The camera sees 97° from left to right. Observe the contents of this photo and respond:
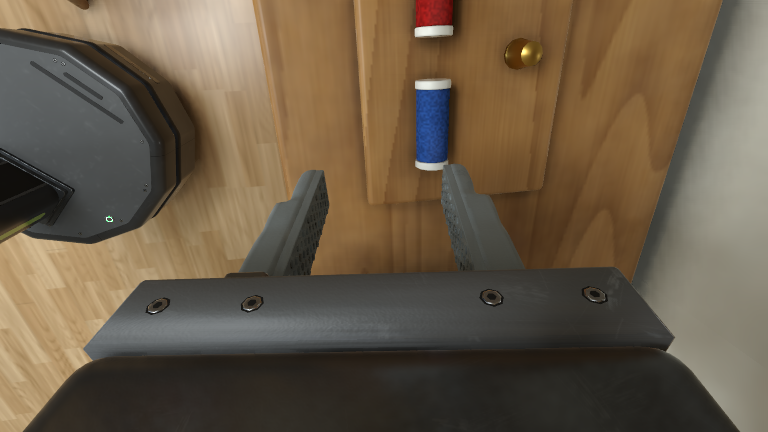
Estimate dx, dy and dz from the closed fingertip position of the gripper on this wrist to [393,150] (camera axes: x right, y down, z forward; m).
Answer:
(0.007, -0.032, 0.077)

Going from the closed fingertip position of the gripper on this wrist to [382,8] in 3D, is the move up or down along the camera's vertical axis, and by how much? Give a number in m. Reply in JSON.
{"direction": "up", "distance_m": 0.109}

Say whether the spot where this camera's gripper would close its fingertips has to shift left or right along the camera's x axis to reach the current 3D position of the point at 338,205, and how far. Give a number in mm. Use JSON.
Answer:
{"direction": "left", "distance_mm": 35}

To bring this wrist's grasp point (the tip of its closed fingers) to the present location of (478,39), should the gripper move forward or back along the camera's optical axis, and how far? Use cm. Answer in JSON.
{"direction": "forward", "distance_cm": 5.4}

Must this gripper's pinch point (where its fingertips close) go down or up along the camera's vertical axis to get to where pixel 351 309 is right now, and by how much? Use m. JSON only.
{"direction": "down", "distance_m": 0.034}

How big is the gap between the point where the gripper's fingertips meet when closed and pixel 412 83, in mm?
96

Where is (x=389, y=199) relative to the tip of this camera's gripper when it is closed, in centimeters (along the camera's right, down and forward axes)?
(0.4, 0.2, 9.2)

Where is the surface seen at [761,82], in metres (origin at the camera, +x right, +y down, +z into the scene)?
(0.265, -0.094, 0.239)

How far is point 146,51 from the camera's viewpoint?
3.200 feet

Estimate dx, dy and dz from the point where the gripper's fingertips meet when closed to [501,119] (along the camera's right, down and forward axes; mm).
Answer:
(83, -54, 78)

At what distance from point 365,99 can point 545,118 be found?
0.131 metres

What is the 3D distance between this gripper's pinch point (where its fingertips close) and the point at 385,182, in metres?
0.087

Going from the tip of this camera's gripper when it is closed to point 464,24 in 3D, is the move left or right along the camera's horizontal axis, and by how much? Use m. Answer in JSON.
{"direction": "right", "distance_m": 0.050}

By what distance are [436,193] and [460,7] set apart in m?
0.122

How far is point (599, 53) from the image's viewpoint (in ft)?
0.799

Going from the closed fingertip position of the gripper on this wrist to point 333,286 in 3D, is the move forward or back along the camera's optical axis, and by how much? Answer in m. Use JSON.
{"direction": "back", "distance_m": 0.088}

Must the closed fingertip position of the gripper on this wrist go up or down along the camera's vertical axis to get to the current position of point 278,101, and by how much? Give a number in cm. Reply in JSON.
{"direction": "up", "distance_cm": 6.2}

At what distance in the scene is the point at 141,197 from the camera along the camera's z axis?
2.921 ft

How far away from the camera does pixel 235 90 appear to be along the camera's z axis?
104.9cm

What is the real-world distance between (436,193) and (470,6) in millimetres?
123
